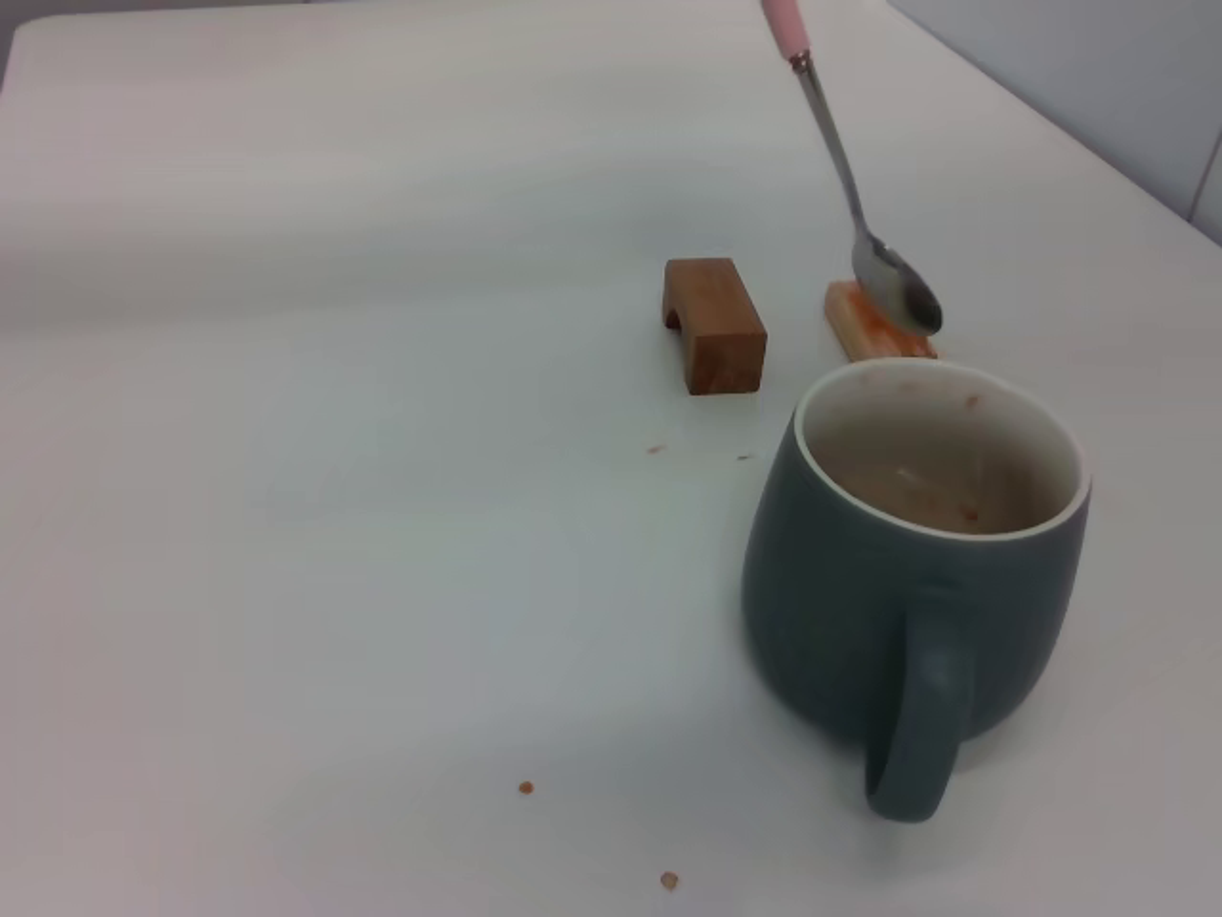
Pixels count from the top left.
The real width of the cup is roughly 8.9 centimeters.
To grasp the handle @ (923, 717), the gripper must open about 2.2 centimeters.
The length of the handle @ (923, 717) is about 5.4 centimeters.
The cup @ (902, 631) lies at a distance from the handle @ (923, 717) of about 2.5 centimeters.
When the spoon and the handle @ (923, 717) are compared by distance to the camera, the closer is the handle.
